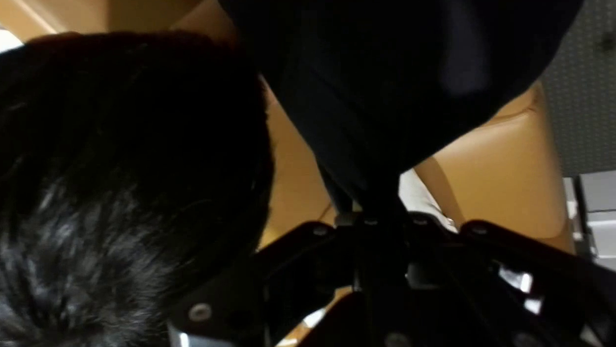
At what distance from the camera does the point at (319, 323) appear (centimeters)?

9 cm.

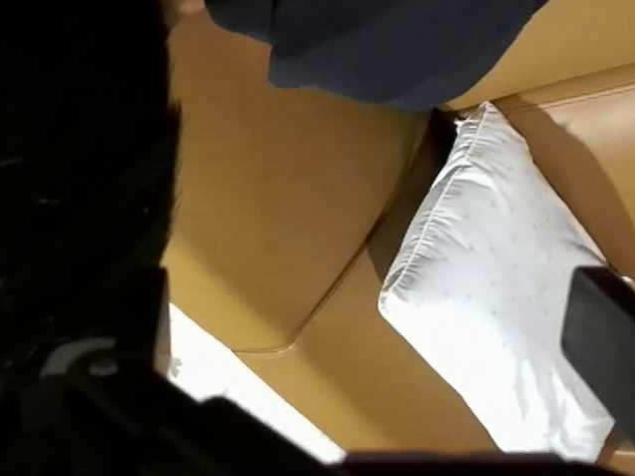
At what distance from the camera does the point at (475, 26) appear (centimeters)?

38 cm.

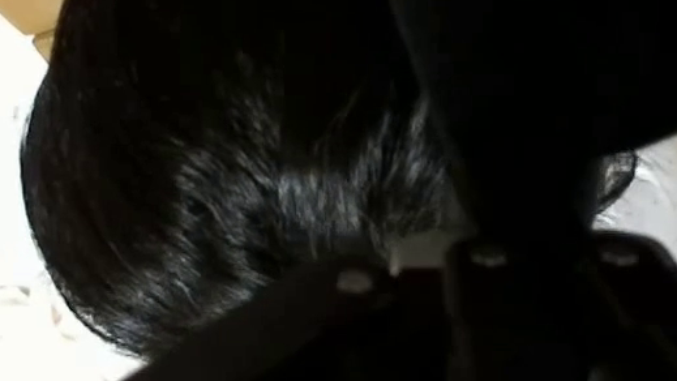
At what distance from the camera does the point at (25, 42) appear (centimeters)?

113 cm.

